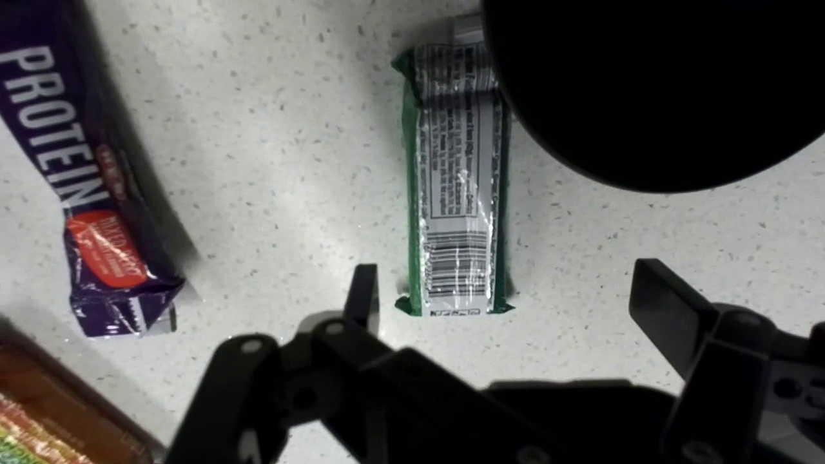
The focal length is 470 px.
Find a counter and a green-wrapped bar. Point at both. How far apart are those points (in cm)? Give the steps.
Counter: at (291, 129), depth ≈ 19.8 cm
Green-wrapped bar: at (457, 193), depth ≈ 18.8 cm
Gap in the image plane ≈ 7.5 cm
Depth gap = 19.8 - 18.8 = 1.0 cm
Distance = √(gap in the image plane² + depth gap²) = √(7.5² + 1.0²) = 7.6 cm
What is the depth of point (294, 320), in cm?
23.6
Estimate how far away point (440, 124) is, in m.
0.176
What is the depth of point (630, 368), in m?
0.256
